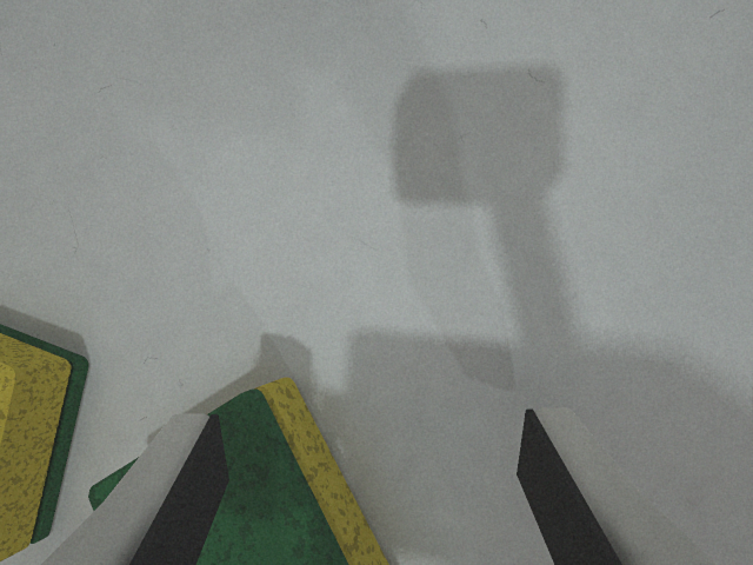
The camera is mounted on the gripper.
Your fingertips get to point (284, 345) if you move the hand three centimetres to the left, zero centimetres up and four centimetres forward.
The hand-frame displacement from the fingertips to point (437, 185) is two centimetres to the right, five centimetres up and five centimetres forward.
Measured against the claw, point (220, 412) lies left.
